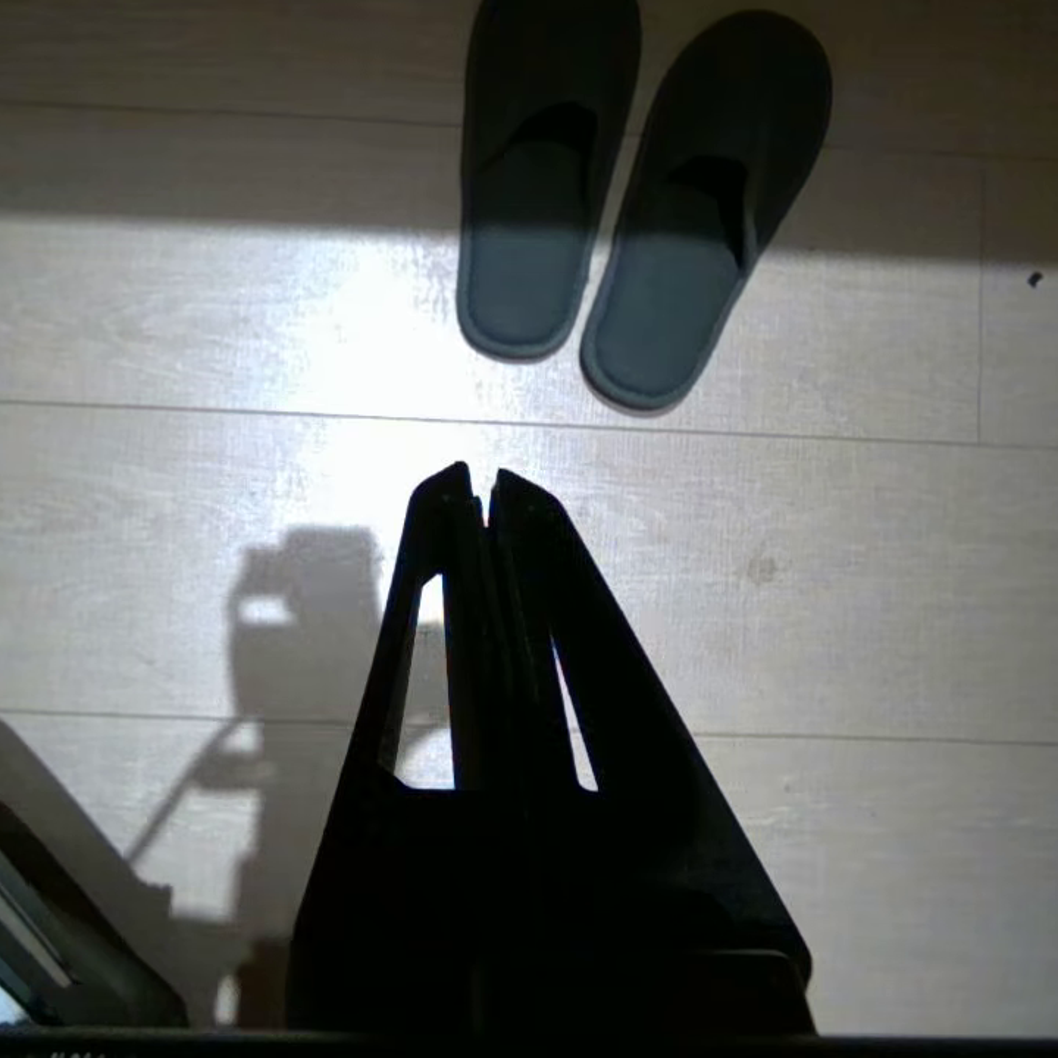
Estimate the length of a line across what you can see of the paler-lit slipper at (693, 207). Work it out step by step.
True size: about 9.7 cm
Edges: (630, 180), (769, 239)
Size in pixels = sqrt((769 - 630)^2 + (239 - 180)^2) = 151 px
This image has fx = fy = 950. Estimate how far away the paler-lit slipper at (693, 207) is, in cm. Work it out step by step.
Depth = focal length * true size / size in pixels = 950 * 9.7 / 151 = 61.0 cm
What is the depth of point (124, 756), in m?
0.60
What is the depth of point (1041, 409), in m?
0.63
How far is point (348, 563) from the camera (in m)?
0.61
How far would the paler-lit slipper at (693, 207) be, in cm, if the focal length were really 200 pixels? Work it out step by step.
Depth = focal length * true size / size in pixels = 200 * 9.7 / 151 = 12.8 cm
